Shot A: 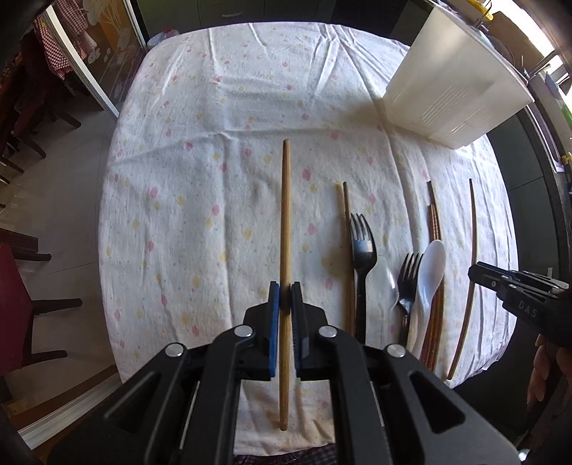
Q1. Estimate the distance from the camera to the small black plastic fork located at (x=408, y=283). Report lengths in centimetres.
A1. 18.3 cm

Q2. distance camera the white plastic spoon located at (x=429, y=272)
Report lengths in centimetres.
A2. 18.0 cm

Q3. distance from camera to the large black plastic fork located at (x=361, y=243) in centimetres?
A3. 17.6 cm

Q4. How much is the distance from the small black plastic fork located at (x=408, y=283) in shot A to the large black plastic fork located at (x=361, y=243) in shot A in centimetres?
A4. 6.7 cm

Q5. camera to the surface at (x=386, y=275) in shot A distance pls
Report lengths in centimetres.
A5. 18.6 cm

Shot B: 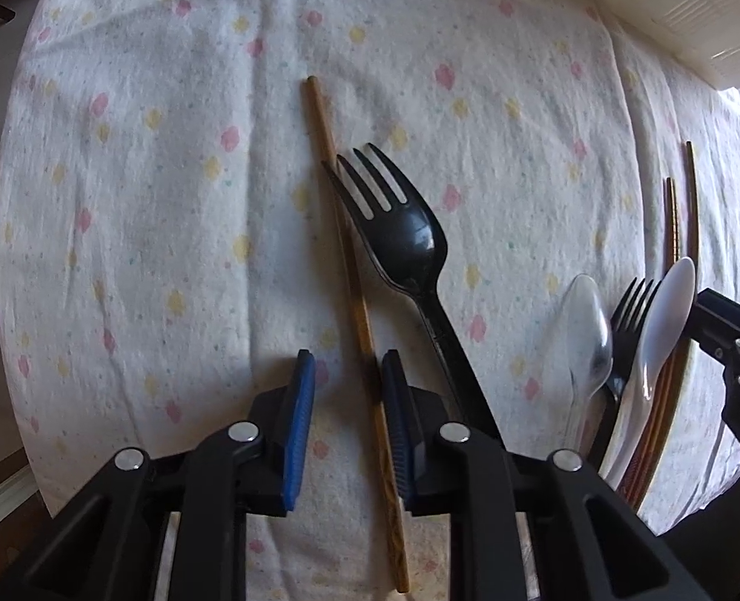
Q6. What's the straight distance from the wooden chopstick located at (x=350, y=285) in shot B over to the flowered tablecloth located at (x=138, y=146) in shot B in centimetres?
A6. 9.9 cm

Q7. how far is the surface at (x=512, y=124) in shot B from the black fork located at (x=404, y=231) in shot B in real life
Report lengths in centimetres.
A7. 6.6 cm

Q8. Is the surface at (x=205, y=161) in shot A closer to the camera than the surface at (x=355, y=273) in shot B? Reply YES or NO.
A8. NO

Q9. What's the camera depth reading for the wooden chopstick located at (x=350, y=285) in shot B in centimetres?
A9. 12.9 cm

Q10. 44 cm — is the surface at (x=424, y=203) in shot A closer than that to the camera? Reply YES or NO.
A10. YES

